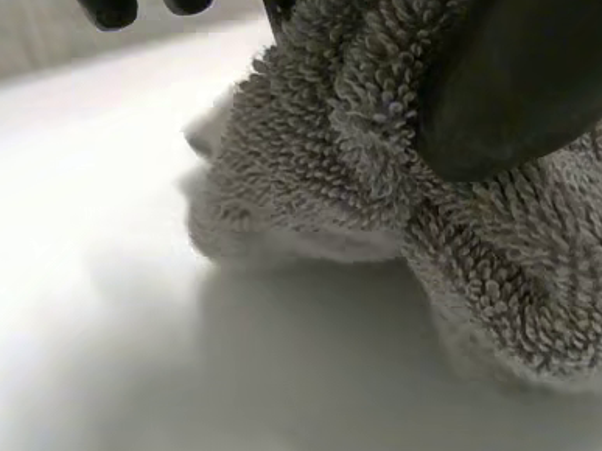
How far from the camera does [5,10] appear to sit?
60.0cm

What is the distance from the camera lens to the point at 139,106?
560 millimetres

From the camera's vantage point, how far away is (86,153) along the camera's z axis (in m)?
0.500

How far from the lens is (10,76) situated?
0.626 meters

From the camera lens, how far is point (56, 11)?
62.4 centimetres

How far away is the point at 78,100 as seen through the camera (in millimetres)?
577
